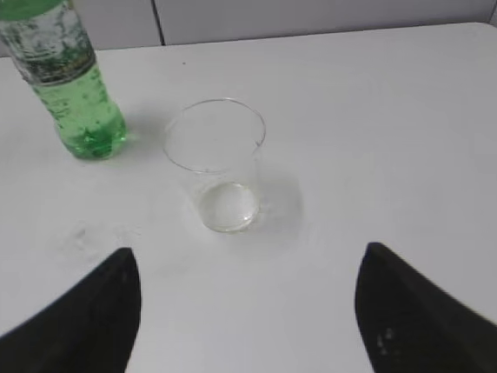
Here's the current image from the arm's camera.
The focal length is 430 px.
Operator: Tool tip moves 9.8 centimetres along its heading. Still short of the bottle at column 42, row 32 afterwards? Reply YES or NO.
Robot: YES
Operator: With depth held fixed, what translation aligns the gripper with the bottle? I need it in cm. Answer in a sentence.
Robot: That's 13.9 centimetres to the left and 5.1 centimetres up.
